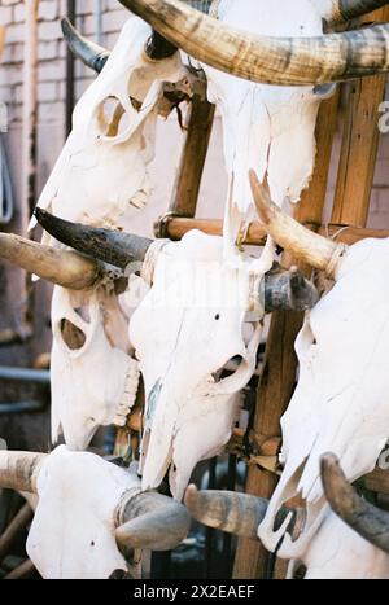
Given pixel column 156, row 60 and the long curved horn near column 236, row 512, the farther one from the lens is pixel column 156, row 60.
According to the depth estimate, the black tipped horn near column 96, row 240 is 283 cm from the camera.
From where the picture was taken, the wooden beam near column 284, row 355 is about 286 cm away.
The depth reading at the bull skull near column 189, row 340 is 265 cm.
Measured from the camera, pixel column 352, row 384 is 248 cm away.
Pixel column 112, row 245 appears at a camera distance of 283 cm.
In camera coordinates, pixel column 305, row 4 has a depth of 270 cm.
